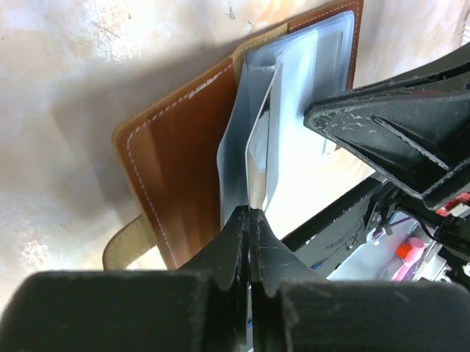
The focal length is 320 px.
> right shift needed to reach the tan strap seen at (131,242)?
no
